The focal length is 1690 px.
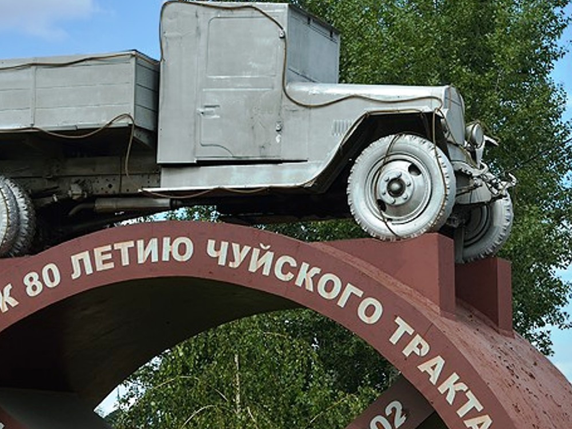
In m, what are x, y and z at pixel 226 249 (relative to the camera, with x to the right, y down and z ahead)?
(-0.53, 0.31, 14.92)

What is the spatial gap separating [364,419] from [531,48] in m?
22.4

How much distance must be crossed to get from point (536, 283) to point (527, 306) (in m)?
0.64

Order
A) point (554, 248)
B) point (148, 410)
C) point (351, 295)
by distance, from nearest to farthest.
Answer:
1. point (351, 295)
2. point (148, 410)
3. point (554, 248)

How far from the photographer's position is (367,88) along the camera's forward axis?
49.7ft

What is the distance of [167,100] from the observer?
15612 millimetres

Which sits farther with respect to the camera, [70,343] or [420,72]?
[420,72]

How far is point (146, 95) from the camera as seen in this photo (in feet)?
51.2

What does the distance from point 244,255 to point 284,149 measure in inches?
42.3

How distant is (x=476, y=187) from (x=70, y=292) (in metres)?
3.82

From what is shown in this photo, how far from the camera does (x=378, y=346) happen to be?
14061 mm

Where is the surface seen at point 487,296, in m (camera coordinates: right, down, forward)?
(1.89, 0.77, 15.84)

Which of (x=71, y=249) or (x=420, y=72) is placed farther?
(x=420, y=72)

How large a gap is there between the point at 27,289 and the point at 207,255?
1721mm

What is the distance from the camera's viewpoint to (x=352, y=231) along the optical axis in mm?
33967

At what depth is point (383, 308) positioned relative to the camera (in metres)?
14.1

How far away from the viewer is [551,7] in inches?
1460

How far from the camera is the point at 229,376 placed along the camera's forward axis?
26.9 meters

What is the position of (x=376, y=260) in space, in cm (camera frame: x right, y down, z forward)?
(78, 40, 1463)

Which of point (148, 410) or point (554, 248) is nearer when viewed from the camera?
point (148, 410)

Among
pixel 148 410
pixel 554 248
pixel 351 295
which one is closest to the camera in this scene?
pixel 351 295

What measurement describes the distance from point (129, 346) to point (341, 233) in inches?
666

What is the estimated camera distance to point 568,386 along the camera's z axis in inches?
641
